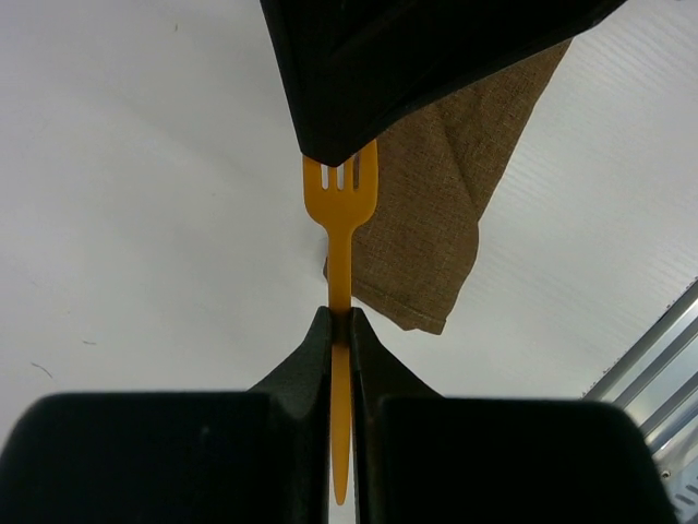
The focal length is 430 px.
Q1. how far between the spot at 615,38 and the orange fork at 340,207
Use meters.
A1. 0.207

Q2. For this photo, is the spot at 260,202 or the orange fork at 340,207 closer to the camera?
A2. orange fork at 340,207

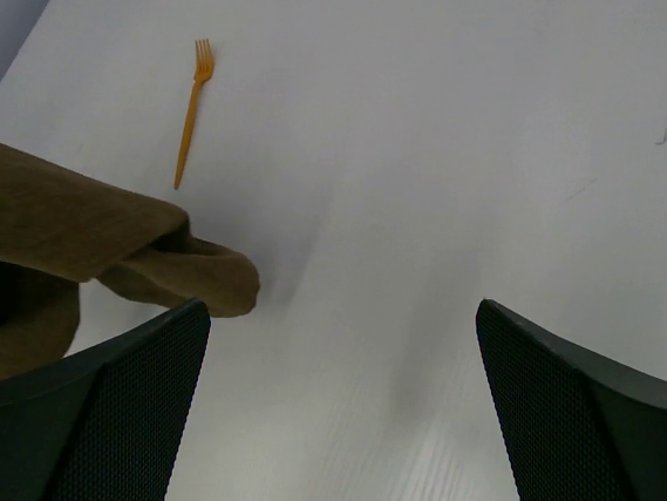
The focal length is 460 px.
Q3. how far between the napkin at 52,229 and the spot at 24,41
Use meters.
A3. 0.645

Q4. For this photo, is the spot at 143,235 or the spot at 292,395 closer to the camera?
A4. spot at 143,235

